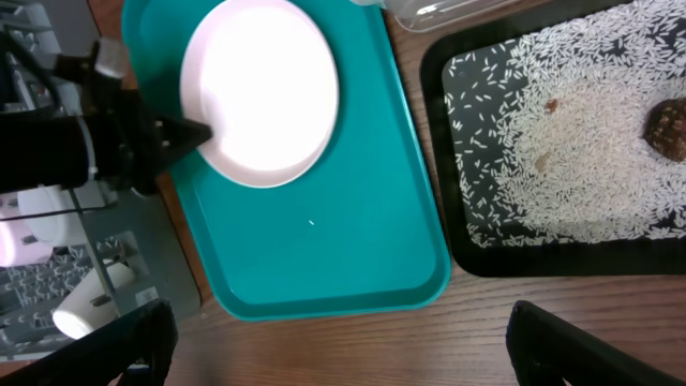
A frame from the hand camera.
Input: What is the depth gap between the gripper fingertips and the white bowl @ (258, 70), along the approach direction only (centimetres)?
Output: 30.3 cm
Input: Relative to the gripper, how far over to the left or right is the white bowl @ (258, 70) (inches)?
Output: left: 3.4 in
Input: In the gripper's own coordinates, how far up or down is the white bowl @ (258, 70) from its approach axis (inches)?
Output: up: 1.4 in
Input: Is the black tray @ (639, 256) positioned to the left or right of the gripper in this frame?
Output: right
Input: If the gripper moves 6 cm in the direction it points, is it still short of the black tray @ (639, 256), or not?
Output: yes
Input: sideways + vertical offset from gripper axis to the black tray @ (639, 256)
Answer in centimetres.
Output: right: 22.1 cm and down: 7.9 cm
